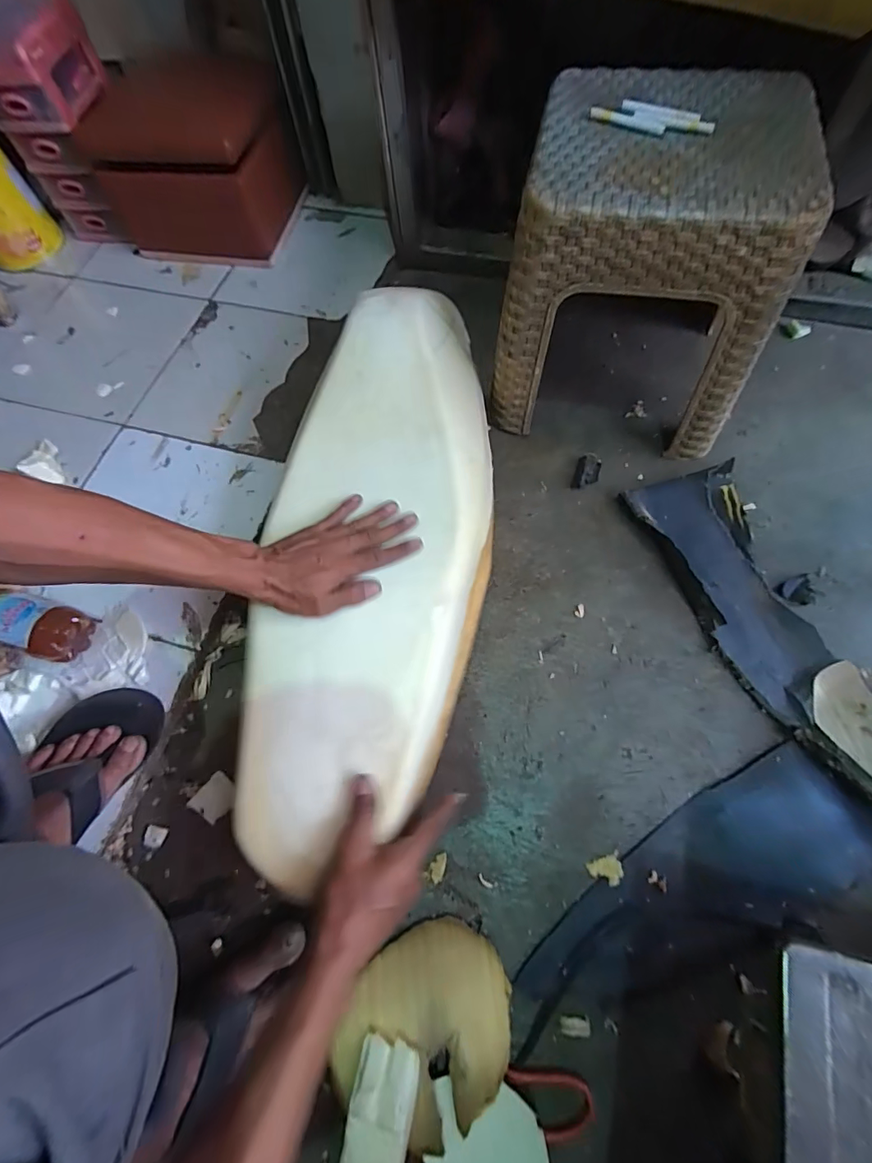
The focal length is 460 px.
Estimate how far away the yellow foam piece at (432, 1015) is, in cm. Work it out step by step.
Endpoints: (418, 922), (418, 1155)
Actual size ≈ 20.8 cm
Size in pixels = 1155 − 922 = 233 px
Depth = focal length × actual size ÷ size in pixels = 460 × 20.8 ÷ 233 = 41.1 cm
